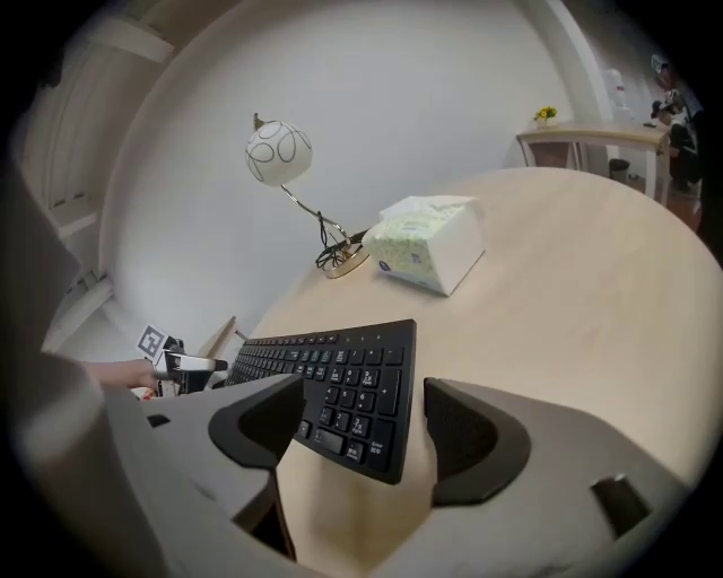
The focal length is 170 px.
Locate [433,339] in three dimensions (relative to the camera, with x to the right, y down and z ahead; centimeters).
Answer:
(6.9, 4.8, 15.7)

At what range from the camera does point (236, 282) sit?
1202 mm

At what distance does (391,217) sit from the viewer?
8.51 inches

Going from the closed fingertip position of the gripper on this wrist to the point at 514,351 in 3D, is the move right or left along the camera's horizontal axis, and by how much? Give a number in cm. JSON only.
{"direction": "right", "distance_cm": 12.2}

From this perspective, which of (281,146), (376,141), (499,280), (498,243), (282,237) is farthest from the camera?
(282,237)

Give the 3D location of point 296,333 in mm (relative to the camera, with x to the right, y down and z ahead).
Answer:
(-139, 92, 343)

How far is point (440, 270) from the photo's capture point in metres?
0.166

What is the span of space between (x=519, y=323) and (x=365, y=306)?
0.666 feet

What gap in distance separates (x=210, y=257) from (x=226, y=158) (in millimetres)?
743

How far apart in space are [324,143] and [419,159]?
1.909ft

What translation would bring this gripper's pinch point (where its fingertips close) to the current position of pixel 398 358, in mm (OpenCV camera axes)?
(39, 8, 39)

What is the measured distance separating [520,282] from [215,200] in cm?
150.6

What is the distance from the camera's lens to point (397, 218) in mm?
202

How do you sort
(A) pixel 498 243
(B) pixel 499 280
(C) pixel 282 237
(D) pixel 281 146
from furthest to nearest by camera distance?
1. (C) pixel 282 237
2. (D) pixel 281 146
3. (A) pixel 498 243
4. (B) pixel 499 280

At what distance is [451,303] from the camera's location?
0.573 feet

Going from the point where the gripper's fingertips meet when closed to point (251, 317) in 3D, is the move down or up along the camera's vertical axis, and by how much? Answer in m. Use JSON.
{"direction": "down", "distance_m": 0.187}

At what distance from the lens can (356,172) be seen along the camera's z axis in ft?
2.975

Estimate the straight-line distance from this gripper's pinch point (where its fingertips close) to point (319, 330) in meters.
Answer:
0.209

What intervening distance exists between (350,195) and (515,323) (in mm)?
1078

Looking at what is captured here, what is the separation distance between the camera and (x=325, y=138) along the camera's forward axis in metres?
0.787

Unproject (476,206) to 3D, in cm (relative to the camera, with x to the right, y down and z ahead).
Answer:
(13.0, -9.7, 16.3)

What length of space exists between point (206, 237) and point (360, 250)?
4.410 ft

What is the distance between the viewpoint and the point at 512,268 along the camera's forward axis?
152 mm

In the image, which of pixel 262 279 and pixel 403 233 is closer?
pixel 403 233

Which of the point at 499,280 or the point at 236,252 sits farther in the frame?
the point at 236,252

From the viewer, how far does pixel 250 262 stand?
3.714ft

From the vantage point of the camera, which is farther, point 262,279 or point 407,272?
point 262,279
